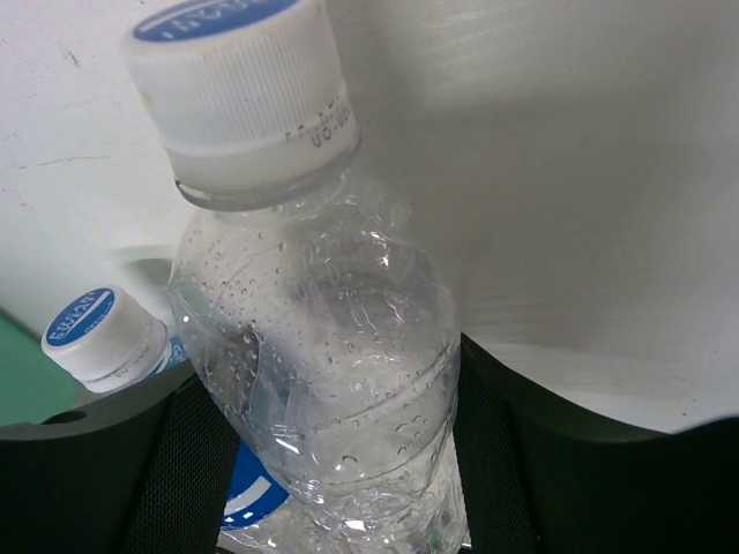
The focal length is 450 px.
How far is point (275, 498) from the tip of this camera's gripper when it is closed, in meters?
0.088

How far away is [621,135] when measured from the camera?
0.091 m

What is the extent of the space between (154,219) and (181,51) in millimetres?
92

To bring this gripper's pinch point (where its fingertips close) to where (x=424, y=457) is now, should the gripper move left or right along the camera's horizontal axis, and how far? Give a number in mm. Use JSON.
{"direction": "right", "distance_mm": 20}

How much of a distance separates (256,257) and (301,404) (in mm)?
32

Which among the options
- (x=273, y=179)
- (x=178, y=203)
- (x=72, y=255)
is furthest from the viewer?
(x=72, y=255)

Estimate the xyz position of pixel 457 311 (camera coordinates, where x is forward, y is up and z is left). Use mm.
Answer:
(144, -9, -28)

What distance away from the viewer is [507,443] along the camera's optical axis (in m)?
0.082

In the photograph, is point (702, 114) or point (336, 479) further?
point (336, 479)

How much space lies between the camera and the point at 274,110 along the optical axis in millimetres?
71

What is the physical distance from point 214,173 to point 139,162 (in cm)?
6.7

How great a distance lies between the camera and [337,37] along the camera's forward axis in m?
0.089

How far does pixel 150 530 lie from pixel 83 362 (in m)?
0.082

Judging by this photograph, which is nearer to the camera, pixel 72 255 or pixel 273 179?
pixel 273 179

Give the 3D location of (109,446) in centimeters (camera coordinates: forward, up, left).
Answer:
(6.6, -2.4, 3.8)

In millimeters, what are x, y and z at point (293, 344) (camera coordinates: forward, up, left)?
(88, -12, 15)

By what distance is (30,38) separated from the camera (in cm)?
10.6

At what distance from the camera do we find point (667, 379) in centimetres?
14.5

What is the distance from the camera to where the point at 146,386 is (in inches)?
3.73

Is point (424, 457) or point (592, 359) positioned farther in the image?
point (592, 359)

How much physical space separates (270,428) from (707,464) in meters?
0.080

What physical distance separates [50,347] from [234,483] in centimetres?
8.1

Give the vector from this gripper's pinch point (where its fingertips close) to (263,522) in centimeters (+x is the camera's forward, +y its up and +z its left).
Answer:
(4.5, -8.7, 4.0)

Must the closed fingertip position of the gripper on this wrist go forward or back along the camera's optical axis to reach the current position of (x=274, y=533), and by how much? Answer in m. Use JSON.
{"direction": "forward", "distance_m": 0.056}

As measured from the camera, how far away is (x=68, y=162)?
0.134 meters

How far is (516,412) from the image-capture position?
0.263 ft

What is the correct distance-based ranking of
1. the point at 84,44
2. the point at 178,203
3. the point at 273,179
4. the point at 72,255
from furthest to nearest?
the point at 72,255 → the point at 178,203 → the point at 84,44 → the point at 273,179
